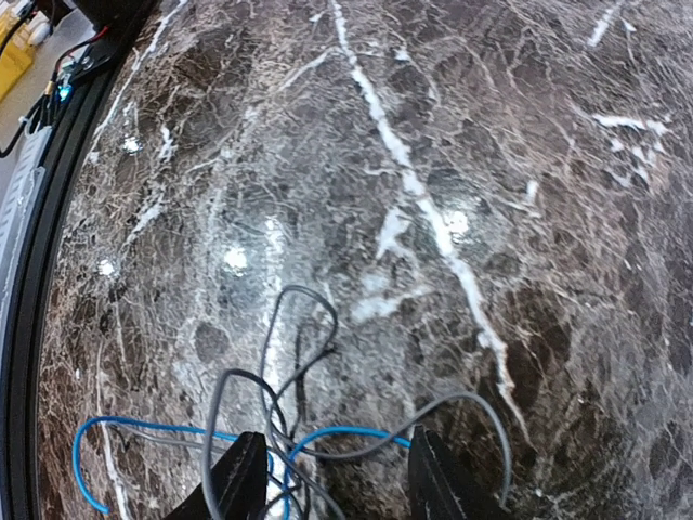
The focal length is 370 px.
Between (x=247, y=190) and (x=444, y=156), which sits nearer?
(x=444, y=156)

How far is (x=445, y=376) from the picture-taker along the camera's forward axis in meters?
0.112

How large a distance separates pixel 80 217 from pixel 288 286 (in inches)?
6.12

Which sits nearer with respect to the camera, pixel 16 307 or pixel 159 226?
pixel 159 226

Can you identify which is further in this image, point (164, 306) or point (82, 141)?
point (82, 141)

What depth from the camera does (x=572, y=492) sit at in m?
0.086

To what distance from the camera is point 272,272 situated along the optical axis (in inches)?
5.55

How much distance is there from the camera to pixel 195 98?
195 millimetres

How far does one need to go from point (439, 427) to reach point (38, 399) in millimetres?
213

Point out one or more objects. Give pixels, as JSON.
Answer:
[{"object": "blue cable", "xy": [347, 431]}]

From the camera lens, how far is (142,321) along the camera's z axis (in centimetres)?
15.1

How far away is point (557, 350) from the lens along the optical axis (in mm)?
104

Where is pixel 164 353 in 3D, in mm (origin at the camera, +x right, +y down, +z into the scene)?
(-73, 39, 142)

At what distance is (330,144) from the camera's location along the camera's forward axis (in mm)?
154

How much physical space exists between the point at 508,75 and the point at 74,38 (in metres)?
0.503

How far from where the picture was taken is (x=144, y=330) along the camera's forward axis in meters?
0.149

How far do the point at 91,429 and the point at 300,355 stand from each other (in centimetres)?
11.8

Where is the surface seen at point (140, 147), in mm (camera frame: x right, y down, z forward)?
(-118, -68, 195)
